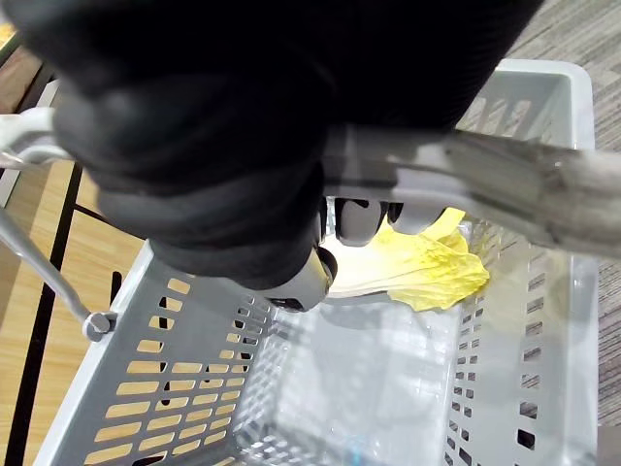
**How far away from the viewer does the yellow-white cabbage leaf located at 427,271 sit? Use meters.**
0.293

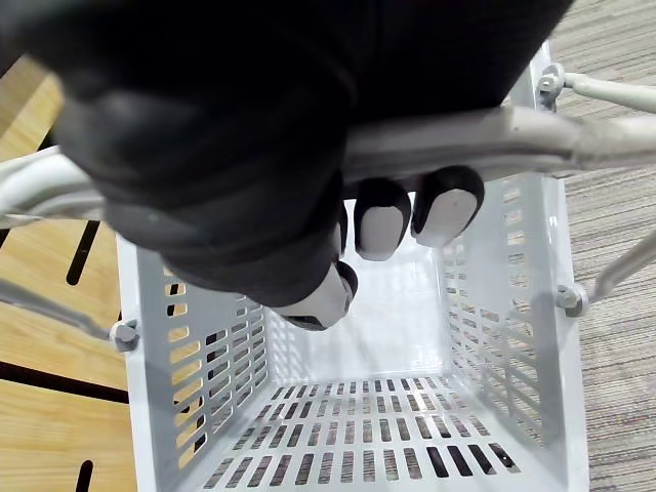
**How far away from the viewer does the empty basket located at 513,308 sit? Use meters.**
0.217

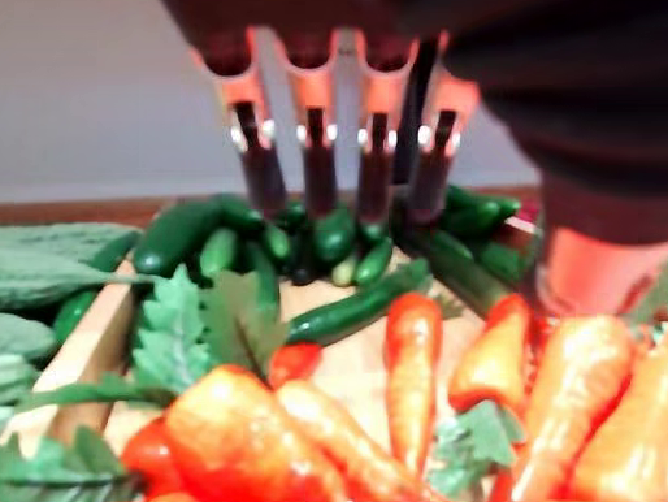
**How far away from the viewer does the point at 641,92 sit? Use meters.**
0.053

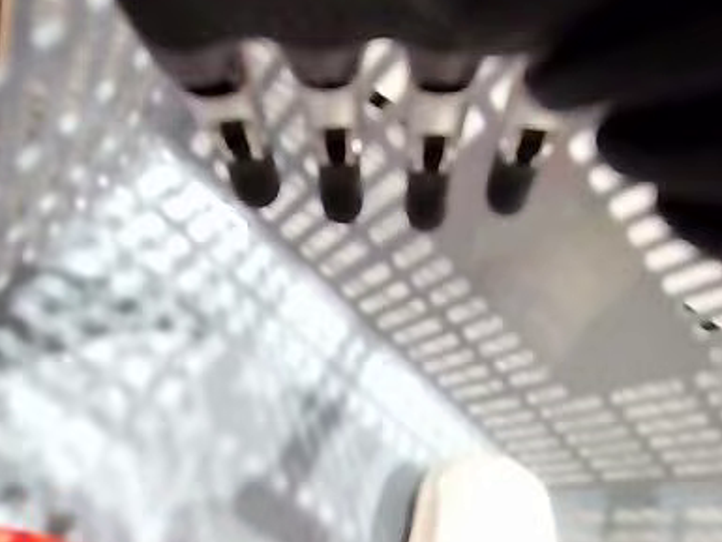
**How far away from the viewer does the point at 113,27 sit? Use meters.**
0.180

